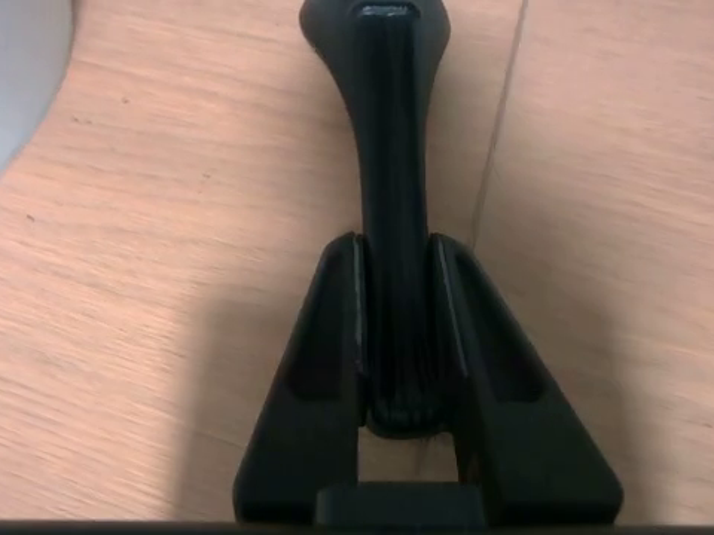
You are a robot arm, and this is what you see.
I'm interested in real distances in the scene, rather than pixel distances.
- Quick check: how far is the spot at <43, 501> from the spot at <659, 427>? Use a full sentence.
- The actual distance between the spot at <43, 501> and the spot at <659, 427> is close to 17 cm.
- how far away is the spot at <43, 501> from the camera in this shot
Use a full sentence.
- Measured from the camera, the spot at <43, 501> is 13 cm away.
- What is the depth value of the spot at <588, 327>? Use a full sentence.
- Along the camera's viewing axis, the spot at <588, 327> is 14 cm out.
